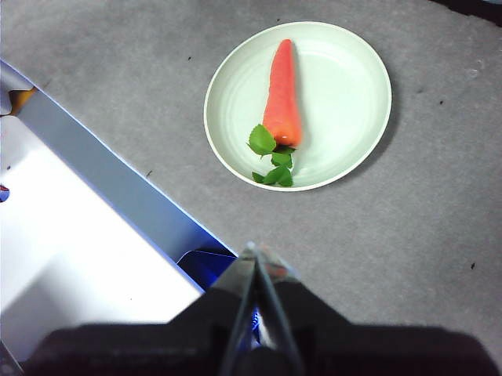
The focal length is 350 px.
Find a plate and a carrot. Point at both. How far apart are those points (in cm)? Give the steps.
Plate: pixel (337, 87), depth ≈ 39.4 cm
Carrot: pixel (281, 89), depth ≈ 37.3 cm
Offset across the image ≈ 6.4 cm
Depth offset = 39.4 − 37.3 = 2.1 cm
Total distance = √(offset across the image² + depth offset²) = √(6.4² + 2.1²) = 6.7 cm
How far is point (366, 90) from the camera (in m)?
0.378
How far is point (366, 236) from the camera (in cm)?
34.7
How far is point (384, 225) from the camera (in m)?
0.346
